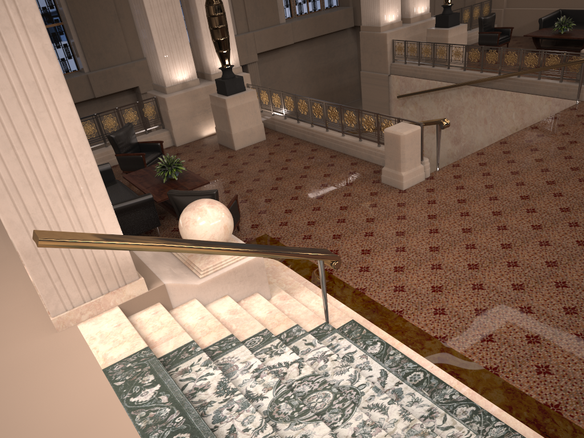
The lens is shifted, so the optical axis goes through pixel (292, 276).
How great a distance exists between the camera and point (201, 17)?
981 centimetres

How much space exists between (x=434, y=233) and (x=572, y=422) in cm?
292

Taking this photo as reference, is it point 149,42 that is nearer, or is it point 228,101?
point 228,101

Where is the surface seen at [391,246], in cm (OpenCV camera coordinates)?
(119, -36, 599)

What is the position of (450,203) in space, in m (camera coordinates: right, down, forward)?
(2.10, -0.96, 6.66)

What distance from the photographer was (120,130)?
28.9 ft

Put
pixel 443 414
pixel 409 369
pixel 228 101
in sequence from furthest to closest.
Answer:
pixel 228 101 > pixel 409 369 > pixel 443 414

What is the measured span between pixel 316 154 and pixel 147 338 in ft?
19.2

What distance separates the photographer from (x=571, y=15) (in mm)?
12842

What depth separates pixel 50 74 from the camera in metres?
3.13

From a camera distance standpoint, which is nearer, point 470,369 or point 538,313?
point 470,369

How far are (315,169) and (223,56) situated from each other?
9.21ft

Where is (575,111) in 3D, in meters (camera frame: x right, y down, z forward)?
(4.97, -2.90, 8.81)

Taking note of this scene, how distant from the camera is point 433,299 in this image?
5.05 meters

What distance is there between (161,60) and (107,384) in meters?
8.19

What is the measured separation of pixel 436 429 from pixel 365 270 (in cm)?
250

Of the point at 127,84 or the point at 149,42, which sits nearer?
the point at 149,42

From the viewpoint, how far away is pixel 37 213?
3.41m

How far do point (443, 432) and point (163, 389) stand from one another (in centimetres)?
188

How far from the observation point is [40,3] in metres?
14.3

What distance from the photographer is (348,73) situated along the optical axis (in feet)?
68.8

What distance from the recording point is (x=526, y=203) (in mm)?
6393

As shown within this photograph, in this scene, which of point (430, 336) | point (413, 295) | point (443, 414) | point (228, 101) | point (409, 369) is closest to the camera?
point (443, 414)
